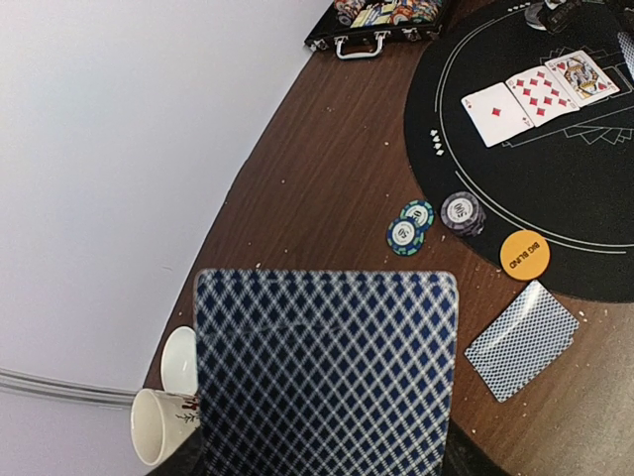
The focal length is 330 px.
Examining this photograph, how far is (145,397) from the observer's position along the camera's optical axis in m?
0.333

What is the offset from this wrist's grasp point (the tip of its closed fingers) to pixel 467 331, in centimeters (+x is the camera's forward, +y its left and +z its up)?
(19.5, -13.2, -2.7)

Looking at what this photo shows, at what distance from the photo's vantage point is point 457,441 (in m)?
0.065

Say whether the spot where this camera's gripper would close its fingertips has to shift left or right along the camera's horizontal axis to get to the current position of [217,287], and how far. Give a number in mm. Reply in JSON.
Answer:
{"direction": "left", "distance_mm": 23}

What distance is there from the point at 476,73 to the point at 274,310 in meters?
0.438

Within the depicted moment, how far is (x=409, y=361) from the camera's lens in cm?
6.5

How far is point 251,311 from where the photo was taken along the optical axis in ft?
0.216

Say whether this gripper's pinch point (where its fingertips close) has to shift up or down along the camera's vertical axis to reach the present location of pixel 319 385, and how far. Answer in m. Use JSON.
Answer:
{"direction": "up", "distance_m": 0.024}

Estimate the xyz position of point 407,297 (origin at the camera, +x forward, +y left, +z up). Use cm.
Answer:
(6.6, -1.7, -1.0)

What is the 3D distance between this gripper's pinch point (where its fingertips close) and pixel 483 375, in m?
0.230

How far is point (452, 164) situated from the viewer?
1.155 feet

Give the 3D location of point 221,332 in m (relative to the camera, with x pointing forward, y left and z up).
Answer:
(0.065, 0.022, -0.017)

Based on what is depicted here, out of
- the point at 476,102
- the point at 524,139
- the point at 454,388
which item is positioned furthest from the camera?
the point at 476,102

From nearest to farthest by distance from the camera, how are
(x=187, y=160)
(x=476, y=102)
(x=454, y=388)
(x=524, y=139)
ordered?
1. (x=454, y=388)
2. (x=524, y=139)
3. (x=476, y=102)
4. (x=187, y=160)

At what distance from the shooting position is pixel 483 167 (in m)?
0.328

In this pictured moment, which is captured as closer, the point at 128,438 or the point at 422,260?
the point at 422,260

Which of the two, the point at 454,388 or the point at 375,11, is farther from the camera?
the point at 375,11

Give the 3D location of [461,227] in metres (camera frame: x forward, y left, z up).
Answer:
(0.301, -0.129, 0.019)

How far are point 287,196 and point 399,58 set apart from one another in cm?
28.6

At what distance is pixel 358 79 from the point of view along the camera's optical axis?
50.1cm

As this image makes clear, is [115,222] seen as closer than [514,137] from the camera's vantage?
No

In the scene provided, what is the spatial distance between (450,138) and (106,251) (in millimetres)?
556

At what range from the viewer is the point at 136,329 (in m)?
0.568

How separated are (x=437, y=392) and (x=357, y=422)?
0.018 m

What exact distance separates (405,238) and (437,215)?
1.70 inches

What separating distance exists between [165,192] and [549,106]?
0.586m

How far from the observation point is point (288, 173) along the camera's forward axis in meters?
0.518
